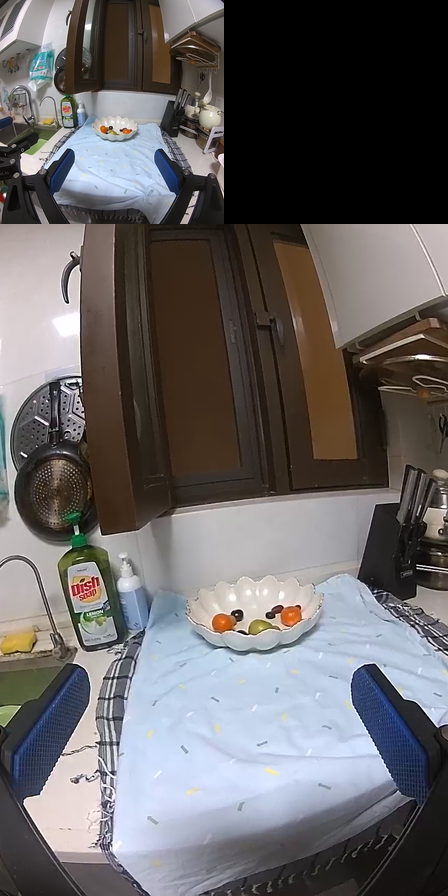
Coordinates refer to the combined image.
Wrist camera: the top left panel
The distance from the camera to the point at (113, 42) is 78 centimeters.
The range from the camera to the white scalloped bowl @ (114, 137) is 53 centimeters.
The actual distance between the light blue cloth @ (113, 163) and the white scalloped bowl @ (114, 137) is close to 16 centimeters.
The camera is separated from the point at (38, 118) by 84 centimeters.
The light blue cloth @ (113, 163) appears at a camera distance of 40 centimeters.
From where the picture was taken, the point at (172, 81) is about 75 centimeters away.
